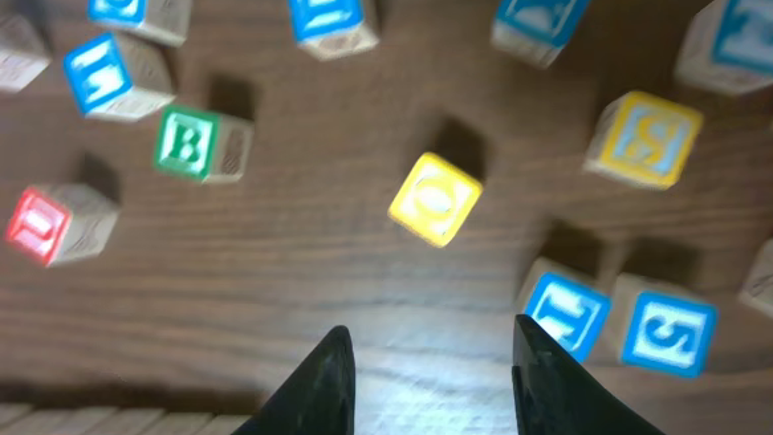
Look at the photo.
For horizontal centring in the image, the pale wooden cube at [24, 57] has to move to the right.
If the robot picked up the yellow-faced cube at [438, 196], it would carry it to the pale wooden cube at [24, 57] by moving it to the left in the frame.
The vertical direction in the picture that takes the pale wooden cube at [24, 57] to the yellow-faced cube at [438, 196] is down.
